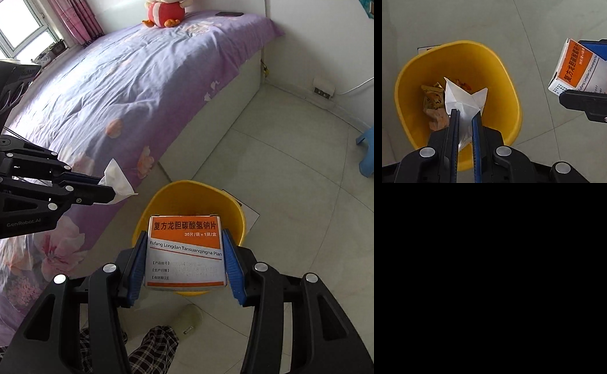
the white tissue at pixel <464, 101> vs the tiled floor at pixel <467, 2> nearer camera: white tissue
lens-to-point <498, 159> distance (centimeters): 7.9
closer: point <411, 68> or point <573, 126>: point <411, 68>
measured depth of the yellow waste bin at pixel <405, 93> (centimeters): 33.7
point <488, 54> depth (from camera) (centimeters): 36.0
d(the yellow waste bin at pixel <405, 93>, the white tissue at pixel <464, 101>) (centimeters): 26.2
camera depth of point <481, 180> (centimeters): 7.1
